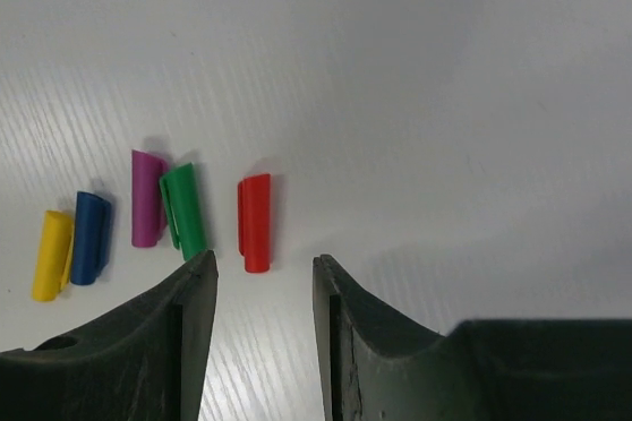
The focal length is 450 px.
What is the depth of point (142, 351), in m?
0.073
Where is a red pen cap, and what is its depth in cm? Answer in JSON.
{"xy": [254, 188], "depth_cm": 18.2}
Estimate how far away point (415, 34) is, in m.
0.175
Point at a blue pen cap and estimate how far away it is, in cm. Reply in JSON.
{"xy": [93, 221], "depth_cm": 19.4}
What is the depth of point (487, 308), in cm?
18.4
